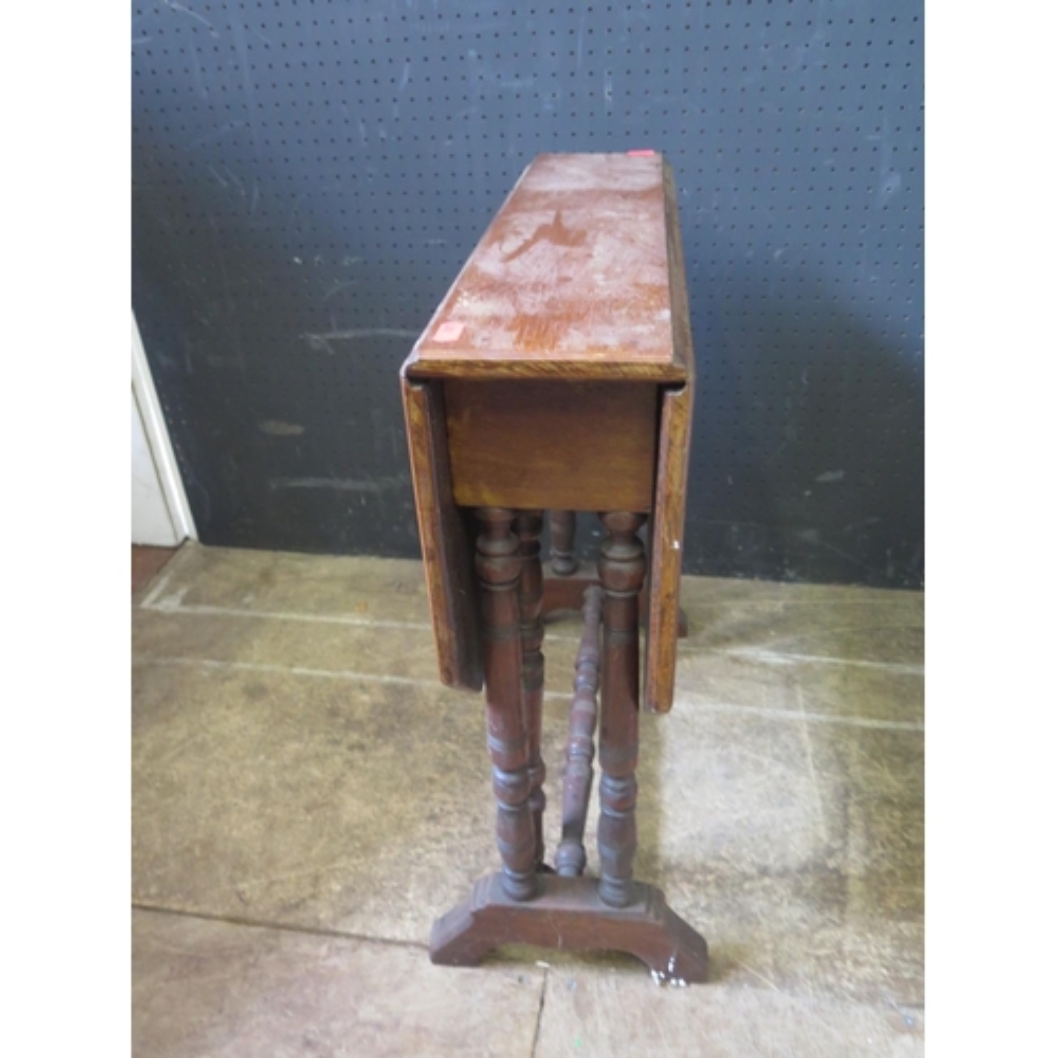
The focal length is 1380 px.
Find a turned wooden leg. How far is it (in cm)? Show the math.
Position in the image: (621, 703)
Opposite edges: (616, 906), (625, 517)
Size in pixels = √((625 - 616)² + (906 - 517)²) = 389 px
True size ≈ 36.1 cm
Depth = focal length · true size / size in pixels = 1380 · 36.1 / 389 = 128.1 cm
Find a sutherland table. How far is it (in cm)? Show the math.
Position in the image: (561, 445)
Opposite edges: (561, 159), (561, 946)
Size in pixels = 946 - 159 = 787 px
True size ≈ 67.2 cm
Depth = focal length · true size / size in pixels = 1380 · 67.2 / 787 = 117.8 cm
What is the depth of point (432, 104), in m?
1.74
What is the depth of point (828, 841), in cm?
156.2
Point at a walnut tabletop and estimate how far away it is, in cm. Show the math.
Position in the image: (570, 280)
Opposite edges: (411, 375), (673, 208)
Size in pixels = √((673 - 411)² + (375 - 208)²) = 311 px
True size ≈ 26.2 cm
Depth = focal length · true size / size in pixels = 1380 · 26.2 / 311 = 116.3 cm
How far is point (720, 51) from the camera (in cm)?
165.0
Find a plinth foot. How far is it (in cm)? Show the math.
Position in the image: (572, 927)
Opposite edges: (441, 917), (703, 940)
Size in pixels = √((703 - 441)² + (940 - 917)²) = 263 px
True size ≈ 26.9 cm
Depth = focal length · true size / size in pixels = 1380 · 26.9 / 263 = 141.1 cm
